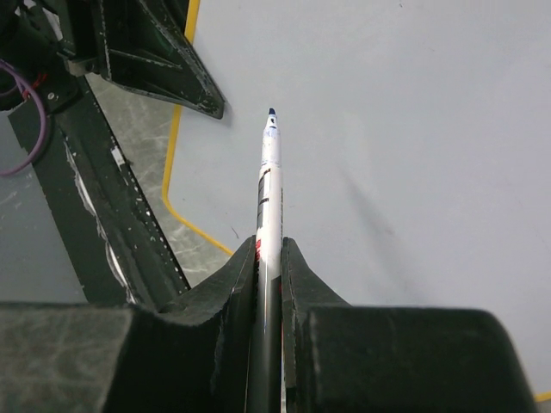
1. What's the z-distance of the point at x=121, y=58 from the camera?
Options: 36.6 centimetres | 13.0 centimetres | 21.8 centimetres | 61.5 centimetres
21.8 centimetres
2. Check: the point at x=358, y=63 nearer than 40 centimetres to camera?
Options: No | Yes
Yes
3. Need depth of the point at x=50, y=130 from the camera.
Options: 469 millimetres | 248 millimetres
469 millimetres
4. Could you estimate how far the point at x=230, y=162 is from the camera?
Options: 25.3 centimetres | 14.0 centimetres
25.3 centimetres
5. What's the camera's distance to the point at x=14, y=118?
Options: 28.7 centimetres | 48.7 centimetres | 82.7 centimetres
48.7 centimetres
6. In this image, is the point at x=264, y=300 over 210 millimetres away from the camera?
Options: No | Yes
No
